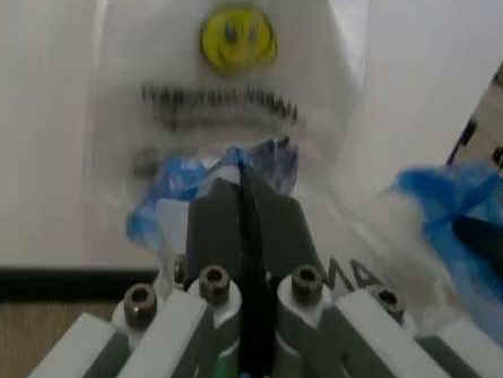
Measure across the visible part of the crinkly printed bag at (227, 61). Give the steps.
Physical span ≈ 30.1 cm
Opposite edges: (95, 61), (363, 61)
Apparent span = 363 - 95 = 268 px
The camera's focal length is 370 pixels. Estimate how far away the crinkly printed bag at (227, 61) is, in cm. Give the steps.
Depth = focal length × physical span / apparent span = 370 × 30.1 / 268 = 41.6 cm
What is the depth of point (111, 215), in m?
0.43
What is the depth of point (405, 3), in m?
0.51
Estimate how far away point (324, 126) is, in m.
0.47
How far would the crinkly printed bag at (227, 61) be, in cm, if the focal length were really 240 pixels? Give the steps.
Depth = focal length × physical span / apparent span = 240 × 30.1 / 268 = 27.0 cm
